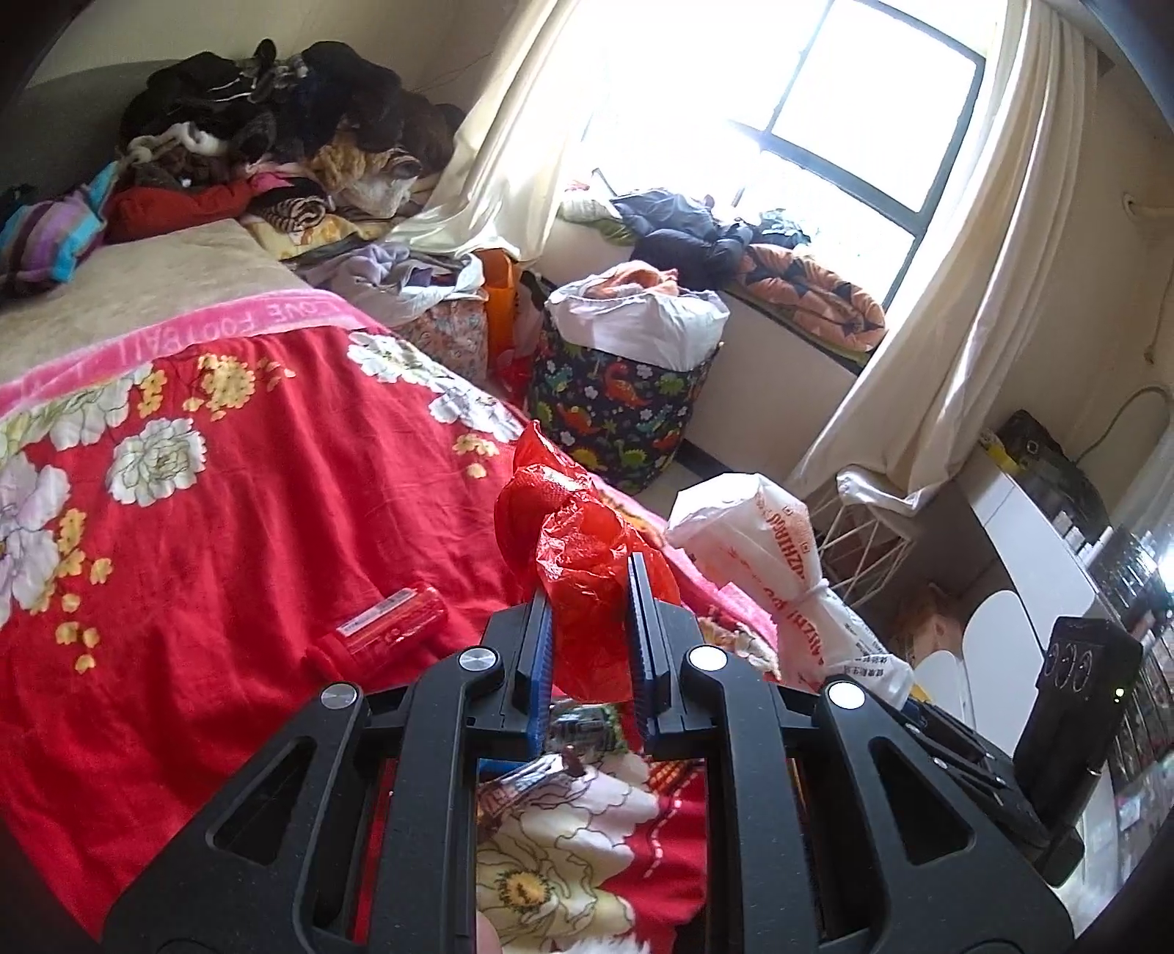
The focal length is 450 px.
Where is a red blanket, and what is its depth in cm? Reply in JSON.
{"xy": [197, 511], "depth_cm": 24.8}
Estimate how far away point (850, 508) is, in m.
1.204
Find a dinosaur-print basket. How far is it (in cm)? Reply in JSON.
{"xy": [621, 415], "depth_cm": 124.8}
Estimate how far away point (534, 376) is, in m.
1.393
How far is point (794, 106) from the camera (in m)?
1.515
